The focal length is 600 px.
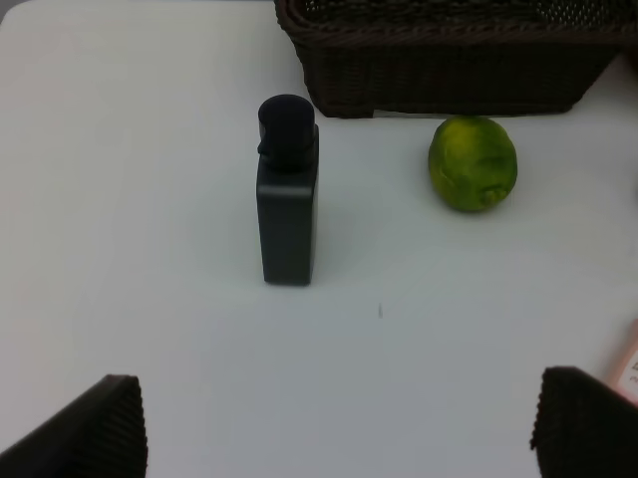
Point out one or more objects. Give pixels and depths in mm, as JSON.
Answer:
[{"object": "dark basket", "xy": [450, 60], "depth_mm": 478}, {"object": "dark green pump bottle", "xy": [288, 203], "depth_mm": 351}, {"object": "bumpy green citrus", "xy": [474, 164], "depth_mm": 445}]

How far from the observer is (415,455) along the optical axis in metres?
0.363

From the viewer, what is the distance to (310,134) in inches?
13.50

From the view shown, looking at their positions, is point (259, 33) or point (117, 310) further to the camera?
point (259, 33)

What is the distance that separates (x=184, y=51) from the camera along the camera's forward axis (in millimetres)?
593

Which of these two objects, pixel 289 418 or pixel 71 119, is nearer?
pixel 289 418

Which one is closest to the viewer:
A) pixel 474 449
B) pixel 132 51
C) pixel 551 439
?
pixel 551 439

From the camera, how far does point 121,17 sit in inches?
24.48

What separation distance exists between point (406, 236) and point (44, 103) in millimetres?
339

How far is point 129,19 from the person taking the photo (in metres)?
0.621

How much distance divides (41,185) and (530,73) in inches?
15.72

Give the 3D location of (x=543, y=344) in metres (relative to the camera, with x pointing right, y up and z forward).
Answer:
(0.153, -0.074, 0.414)

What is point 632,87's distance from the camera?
0.585 meters

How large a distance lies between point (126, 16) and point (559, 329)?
0.504 m

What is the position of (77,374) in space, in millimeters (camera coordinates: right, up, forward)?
(-152, -89, 387)

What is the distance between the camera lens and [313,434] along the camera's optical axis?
1.211 ft

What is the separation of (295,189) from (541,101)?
283mm

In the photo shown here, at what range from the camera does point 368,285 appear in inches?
17.24
